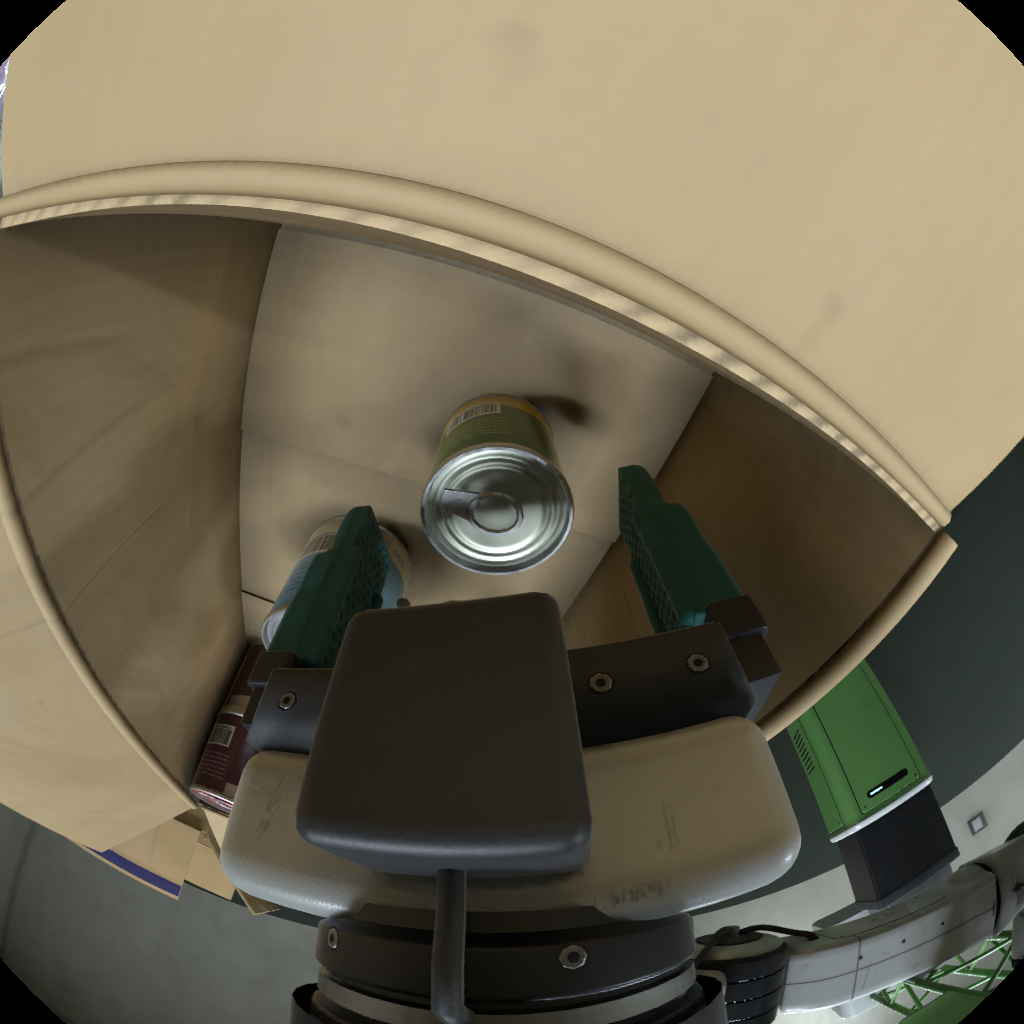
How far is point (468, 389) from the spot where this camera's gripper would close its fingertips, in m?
0.080

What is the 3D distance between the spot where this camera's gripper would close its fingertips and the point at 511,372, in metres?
0.083

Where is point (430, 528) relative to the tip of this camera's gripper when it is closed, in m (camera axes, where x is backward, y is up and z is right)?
(-0.009, -0.005, -0.028)

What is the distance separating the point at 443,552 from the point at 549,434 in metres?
0.075

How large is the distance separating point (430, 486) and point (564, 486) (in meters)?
0.051

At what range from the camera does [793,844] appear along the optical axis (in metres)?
0.033

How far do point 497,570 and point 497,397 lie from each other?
0.280ft

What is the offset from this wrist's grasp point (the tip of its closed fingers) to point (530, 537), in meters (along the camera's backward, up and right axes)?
(-0.014, -0.009, 0.014)

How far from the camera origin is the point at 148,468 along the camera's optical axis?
124mm

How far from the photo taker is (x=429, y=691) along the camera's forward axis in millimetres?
44

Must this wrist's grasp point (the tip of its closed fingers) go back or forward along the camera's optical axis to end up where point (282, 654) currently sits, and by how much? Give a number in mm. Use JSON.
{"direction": "back", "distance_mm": 69}

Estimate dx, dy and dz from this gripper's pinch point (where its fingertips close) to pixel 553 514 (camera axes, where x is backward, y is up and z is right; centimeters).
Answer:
(-0.8, 0.1, 2.3)

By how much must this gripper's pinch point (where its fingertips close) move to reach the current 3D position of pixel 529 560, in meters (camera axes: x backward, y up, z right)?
(-0.021, -0.020, 0.013)

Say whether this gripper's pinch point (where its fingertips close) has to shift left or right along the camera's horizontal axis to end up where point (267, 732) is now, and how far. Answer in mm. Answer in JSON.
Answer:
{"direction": "left", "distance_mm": 41}

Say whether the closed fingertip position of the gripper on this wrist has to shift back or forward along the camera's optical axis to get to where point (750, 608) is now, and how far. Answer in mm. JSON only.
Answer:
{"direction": "back", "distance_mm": 78}

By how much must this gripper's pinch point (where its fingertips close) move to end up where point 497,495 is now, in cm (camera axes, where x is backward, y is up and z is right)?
(0.1, 0.8, 0.0)

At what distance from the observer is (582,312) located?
0.183 meters

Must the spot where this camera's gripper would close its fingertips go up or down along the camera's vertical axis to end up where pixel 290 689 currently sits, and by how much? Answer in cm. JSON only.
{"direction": "down", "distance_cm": 3.5}

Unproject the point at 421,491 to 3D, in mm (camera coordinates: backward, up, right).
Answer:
(-238, 12, -54)

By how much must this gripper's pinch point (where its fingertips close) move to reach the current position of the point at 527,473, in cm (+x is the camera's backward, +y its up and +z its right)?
(0.2, 1.6, 1.2)
